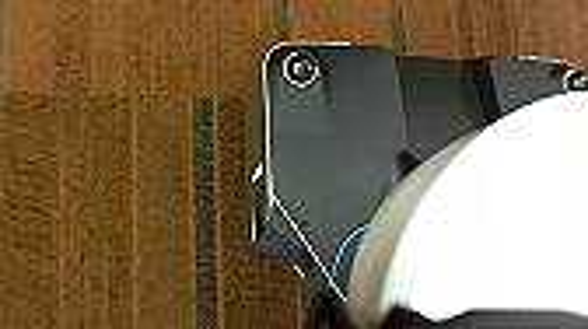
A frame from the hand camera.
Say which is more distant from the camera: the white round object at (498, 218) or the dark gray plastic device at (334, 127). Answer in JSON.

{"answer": "dark gray plastic device"}

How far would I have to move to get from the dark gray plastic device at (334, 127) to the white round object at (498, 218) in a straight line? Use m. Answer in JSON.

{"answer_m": 0.361}

